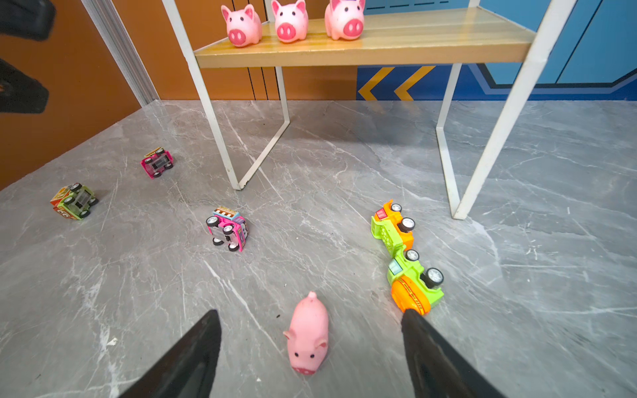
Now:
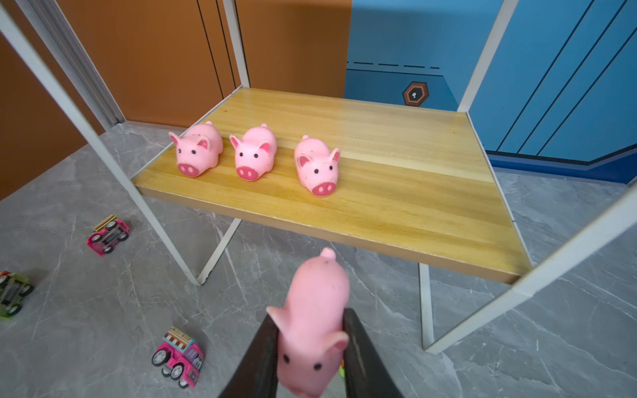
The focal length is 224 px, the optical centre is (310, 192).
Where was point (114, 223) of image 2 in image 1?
[162, 151]
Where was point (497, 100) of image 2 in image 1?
hidden
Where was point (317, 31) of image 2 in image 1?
out of view
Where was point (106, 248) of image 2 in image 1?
[156, 172]
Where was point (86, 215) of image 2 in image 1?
[135, 156]
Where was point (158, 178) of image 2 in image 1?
[212, 51]
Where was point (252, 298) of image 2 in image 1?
[286, 196]
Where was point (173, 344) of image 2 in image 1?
[222, 215]
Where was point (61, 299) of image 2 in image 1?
[122, 206]
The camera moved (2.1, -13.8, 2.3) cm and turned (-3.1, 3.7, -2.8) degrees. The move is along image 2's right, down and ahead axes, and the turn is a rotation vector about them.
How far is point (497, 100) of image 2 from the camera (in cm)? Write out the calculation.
In image 1: hidden, so can't triangulate
Depth ≈ 40.3 cm
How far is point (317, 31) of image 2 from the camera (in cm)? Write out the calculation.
In image 1: out of view, so can't triangulate
Depth ≈ 39.1 cm
